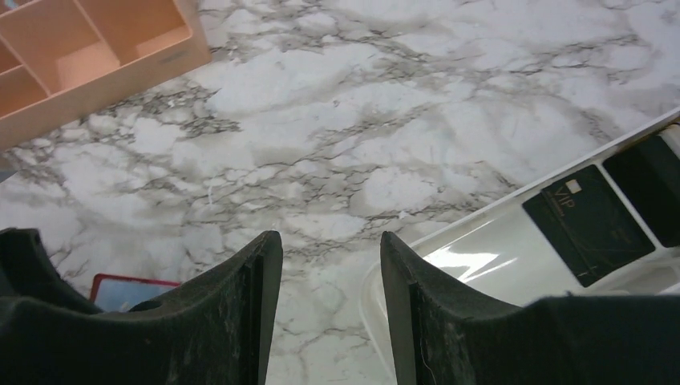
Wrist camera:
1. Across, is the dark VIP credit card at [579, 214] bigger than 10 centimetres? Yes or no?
no
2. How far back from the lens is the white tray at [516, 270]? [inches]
11.9
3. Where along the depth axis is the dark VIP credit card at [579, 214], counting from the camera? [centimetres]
30.3
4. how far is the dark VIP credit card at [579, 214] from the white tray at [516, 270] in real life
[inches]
3.0
